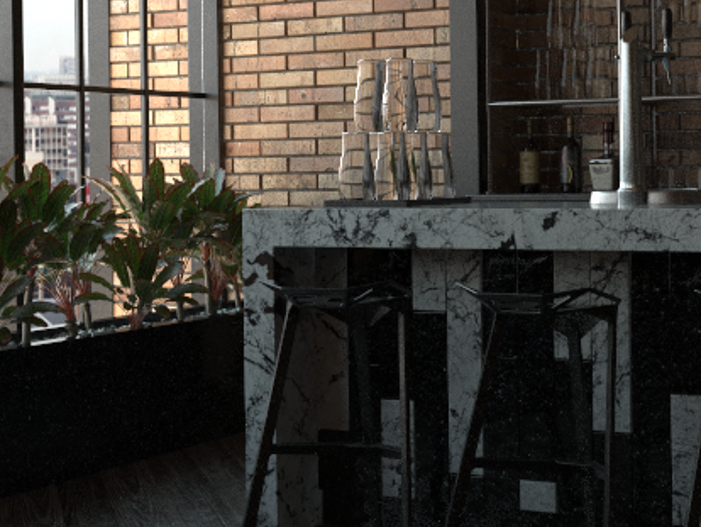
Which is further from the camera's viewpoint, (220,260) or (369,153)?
(220,260)

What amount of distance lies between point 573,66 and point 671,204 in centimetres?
206

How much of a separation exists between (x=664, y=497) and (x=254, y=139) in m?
3.18

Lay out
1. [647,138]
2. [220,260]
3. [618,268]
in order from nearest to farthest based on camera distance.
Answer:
[618,268]
[647,138]
[220,260]

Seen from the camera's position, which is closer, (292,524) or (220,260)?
(292,524)

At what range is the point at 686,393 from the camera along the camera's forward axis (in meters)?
3.74

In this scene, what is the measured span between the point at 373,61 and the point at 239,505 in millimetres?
1395

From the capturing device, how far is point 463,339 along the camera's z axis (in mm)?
4042

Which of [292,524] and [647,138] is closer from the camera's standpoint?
[292,524]

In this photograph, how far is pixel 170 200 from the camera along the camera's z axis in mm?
5547

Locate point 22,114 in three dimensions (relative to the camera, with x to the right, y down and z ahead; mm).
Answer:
(-1184, -543, 5520)

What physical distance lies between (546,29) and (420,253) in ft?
6.84

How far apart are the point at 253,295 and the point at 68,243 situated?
1.39m

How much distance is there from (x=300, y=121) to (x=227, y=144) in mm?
380

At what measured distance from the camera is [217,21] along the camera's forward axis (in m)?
6.50

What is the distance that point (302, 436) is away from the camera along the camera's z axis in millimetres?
4237

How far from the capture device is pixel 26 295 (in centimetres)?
516

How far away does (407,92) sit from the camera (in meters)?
4.23

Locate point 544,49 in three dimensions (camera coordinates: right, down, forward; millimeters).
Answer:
(771, -849, 5906)

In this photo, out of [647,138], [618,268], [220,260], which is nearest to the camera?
[618,268]

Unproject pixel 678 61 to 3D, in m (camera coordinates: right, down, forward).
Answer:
(1.30, -0.80, 5.87)

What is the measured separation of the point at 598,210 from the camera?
3.59 meters

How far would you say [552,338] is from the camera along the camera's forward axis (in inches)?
154
